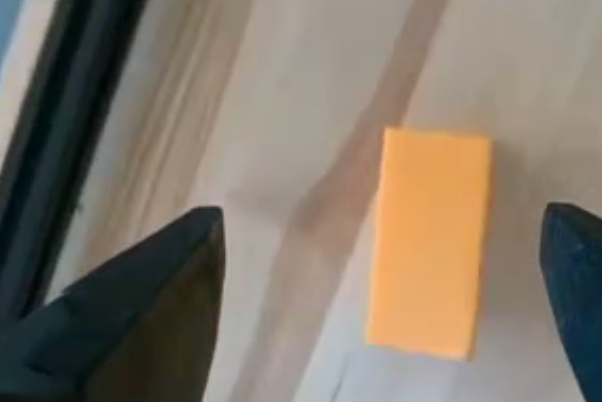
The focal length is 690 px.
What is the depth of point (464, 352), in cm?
18.3
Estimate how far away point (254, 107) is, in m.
0.224
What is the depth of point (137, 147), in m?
0.233
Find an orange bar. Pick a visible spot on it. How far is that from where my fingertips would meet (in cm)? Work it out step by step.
Where the fingertips would meet: pixel (394, 242), depth ≈ 11.0 cm
Orange bar: pixel (430, 239), depth ≈ 18.5 cm
Ahead = object depth - fingertip depth = 18.5 - 11.0 = 7.5 cm
Right of the fingertips ≈ 1.7 cm
Down from the fingertips ≈ 1.3 cm
Straight-line distance = √(ahead² + right² + down²) = √(7.5² + 1.7² + 1.3²) = 7.8 cm
